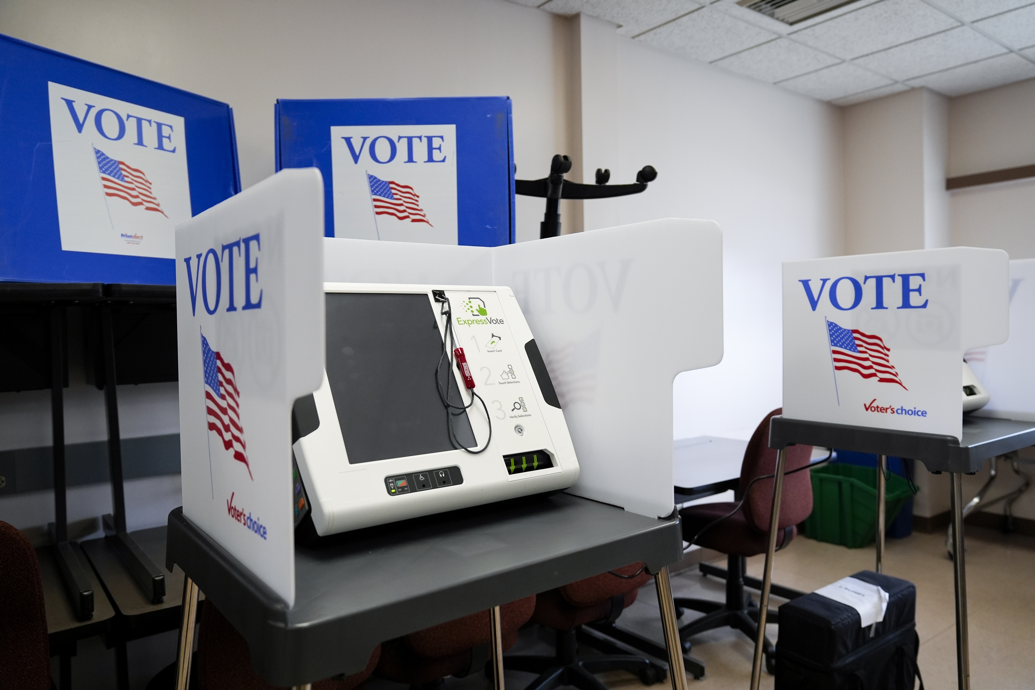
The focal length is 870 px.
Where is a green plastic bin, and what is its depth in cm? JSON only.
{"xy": [851, 504], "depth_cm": 364.2}
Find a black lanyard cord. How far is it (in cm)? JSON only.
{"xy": [447, 388], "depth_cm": 123.3}
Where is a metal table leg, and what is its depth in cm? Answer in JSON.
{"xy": [117, 520], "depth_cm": 189.6}
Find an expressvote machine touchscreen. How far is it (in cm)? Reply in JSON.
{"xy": [425, 408], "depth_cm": 120.2}
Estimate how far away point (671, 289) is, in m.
1.24
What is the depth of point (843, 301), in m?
1.90
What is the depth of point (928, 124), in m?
4.06
